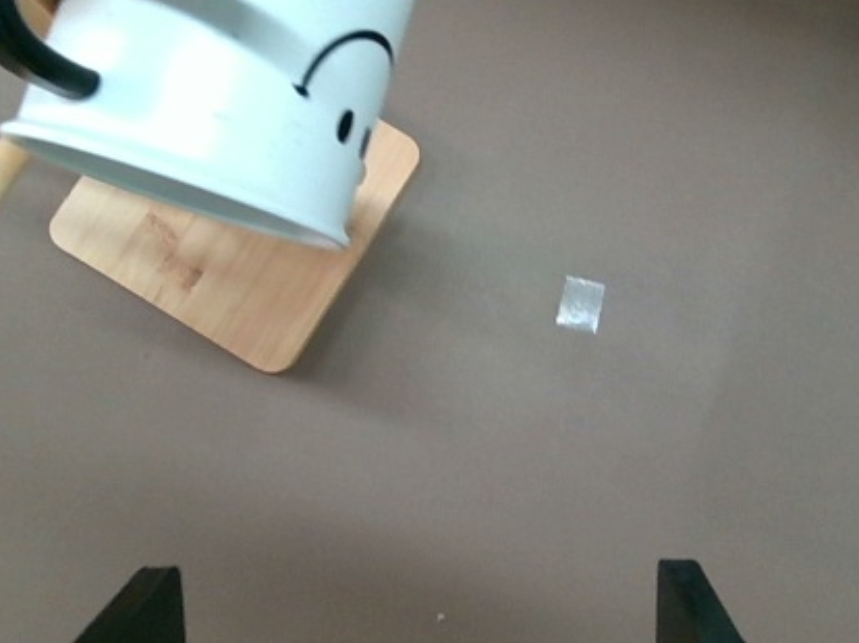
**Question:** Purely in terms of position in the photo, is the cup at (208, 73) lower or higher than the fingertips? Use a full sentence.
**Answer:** The cup at (208, 73) is higher in the photo.

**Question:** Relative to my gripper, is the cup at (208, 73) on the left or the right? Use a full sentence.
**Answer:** The cup at (208, 73) is positioned to the gripper's left.

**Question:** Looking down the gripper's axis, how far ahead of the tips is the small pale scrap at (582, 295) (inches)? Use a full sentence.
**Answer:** Along where the gripper points, the separation between its tips and the small pale scrap at (582, 295) is 12.4 in.

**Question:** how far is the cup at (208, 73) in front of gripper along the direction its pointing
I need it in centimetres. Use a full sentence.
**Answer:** The fingertips would draw even with the cup at (208, 73) after a forward move of 3.3 cm.

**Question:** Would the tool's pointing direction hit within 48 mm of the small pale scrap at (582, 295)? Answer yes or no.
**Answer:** no

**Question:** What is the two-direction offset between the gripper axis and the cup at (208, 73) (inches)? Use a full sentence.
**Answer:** In gripper coordinates, pointing the fingers straight at the cup at (208, 73) calls for a shift of 2.1 in to the left and 4.2 in up.

